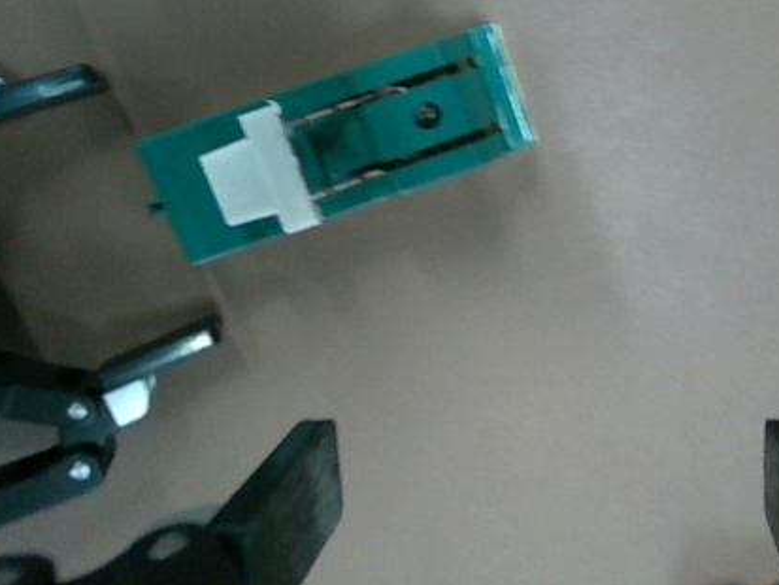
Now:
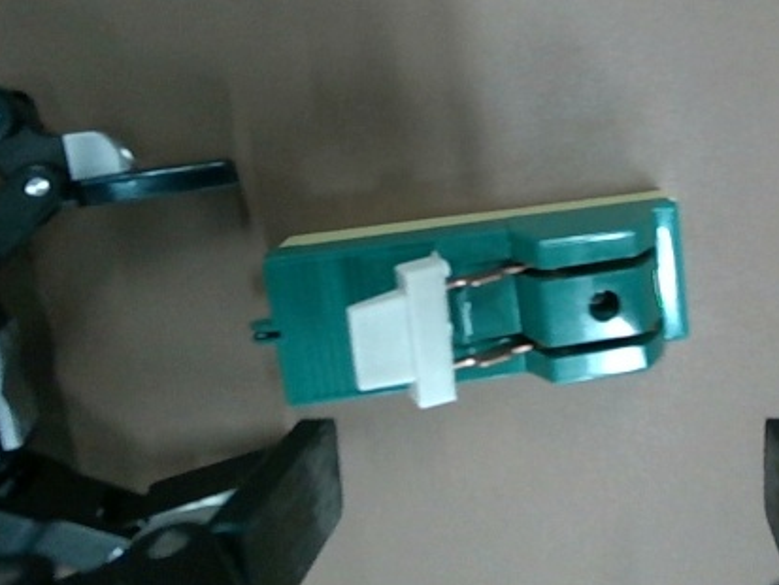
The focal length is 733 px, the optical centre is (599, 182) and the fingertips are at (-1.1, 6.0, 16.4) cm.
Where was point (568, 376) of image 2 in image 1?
[412, 182]
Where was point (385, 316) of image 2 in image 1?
[233, 157]
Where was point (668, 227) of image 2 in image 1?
[487, 44]
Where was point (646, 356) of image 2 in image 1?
[482, 152]
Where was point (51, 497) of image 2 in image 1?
[10, 371]
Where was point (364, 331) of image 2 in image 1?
[219, 173]
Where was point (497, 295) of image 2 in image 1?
[342, 132]
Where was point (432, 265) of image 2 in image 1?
[264, 107]
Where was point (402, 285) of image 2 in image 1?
[244, 130]
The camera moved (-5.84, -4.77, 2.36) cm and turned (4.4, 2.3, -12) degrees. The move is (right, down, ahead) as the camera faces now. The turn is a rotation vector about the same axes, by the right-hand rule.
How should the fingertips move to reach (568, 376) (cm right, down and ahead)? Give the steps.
In image 1: (412, 182)
Lens distortion: small
With the camera's turn undone = (412, 182) rotated by (-4.4, -2.3, 12) degrees = (379, 196)
Disparity in x = 379 - 568 = -189 px
Pixels from centre = 379 - 599 = -220 px
Depth = (focal length * move right - pixels from centre * move ahead) / disparity = (733 * (-5.84) - (-220) * 2.36) / (-189) = (-4280.72 - (-519.2)) / (-189) = -3761.52 / (-189) = 19.9 cm
Right of the camera = (x - centre x) * depth / focal length = (568 - 599) * 19.9 / 733 = -0.8 cm
Down from the camera = (y - centre y) * depth / focal length = (376 - 182) * 19.9 / 733 = 5.3 cm
From the fingertips = (right, down, depth) - fingertips = (-0.8, 5.3, 19.9) - (-1.1, 6.0, 16.4) = (0.3, -0.7, 3.5) cm
Between the fingers? no
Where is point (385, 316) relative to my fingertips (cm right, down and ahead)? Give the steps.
In image 1: (233, 157)
Lens distortion: small
With the camera's turn undone = (233, 157) rotated by (-4.4, -2.3, 12) degrees = (205, 133)
Disparity in y = 133 - 316 = -183 px
Pixels from centre = 133 - 182 = -49 px
Depth = (focal length * move down - pixels from centre * move ahead) / disparity = (733 * (-4.77) - (-49) * 2.36) / (-183) = (-3496.41 - (-115.64)) / (-183) = -3380.77 / (-183) = 18.5 cm
Right of the camera = (x - centre x) * depth / focal length = (385 - 599) * 18.5 / 733 = -5.4 cm
Down from the camera = (y - centre y) * depth / focal length = (316 - 182) * 18.5 / 733 = 3.4 cm
From the fingertips = (right, down, depth) - fingertips = (-5.4, 3.4, 18.5) - (-1.1, 6.0, 16.4) = (-4.3, -2.6, 2.1) cm
Between the fingers? no
